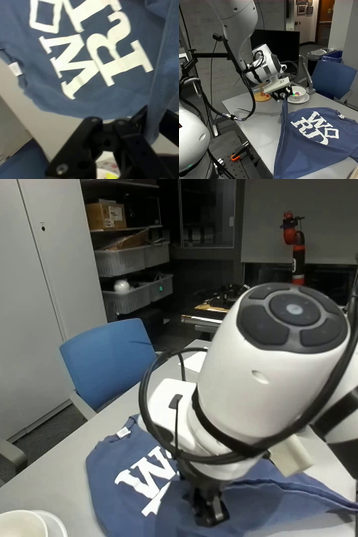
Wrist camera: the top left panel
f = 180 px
**Question:** The T-shit seen at x=171, y=62 vs pixel x=138, y=130: is the first one farther from the camera?
A: No
B: Yes
**Answer:** B: Yes

**Question:** Give the depth of pixel x=120, y=81 relative to the camera.
A: 38 cm
B: 62 cm
C: 23 cm
**Answer:** A: 38 cm

**Question:** Work out which of pixel x=137, y=39 and pixel x=22, y=92 is closer to the camera.
A: pixel x=137, y=39
B: pixel x=22, y=92
**Answer:** A: pixel x=137, y=39

**Question:** How far does the camera sit from pixel x=142, y=146?
A: 9 cm
B: 5 cm
**Answer:** A: 9 cm

